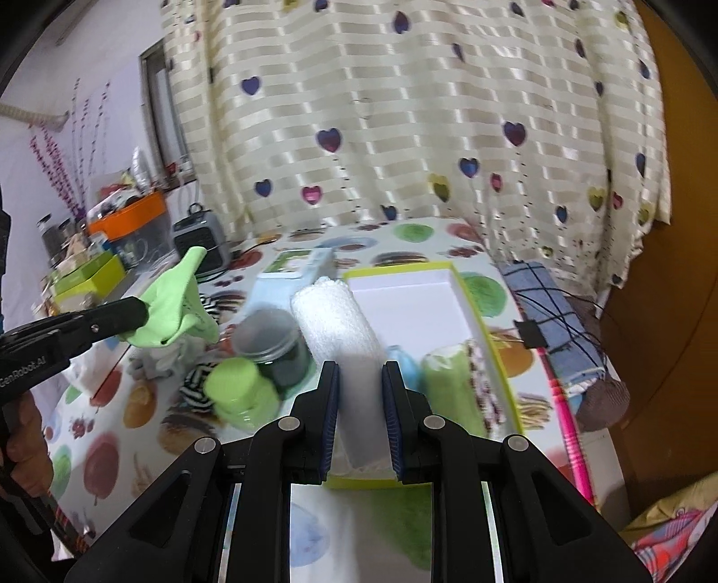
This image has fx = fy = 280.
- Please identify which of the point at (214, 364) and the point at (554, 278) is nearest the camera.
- the point at (214, 364)
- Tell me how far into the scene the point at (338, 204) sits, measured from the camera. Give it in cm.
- 65.9 cm
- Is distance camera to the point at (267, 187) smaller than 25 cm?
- nope
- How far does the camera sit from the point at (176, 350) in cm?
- 26.8 cm
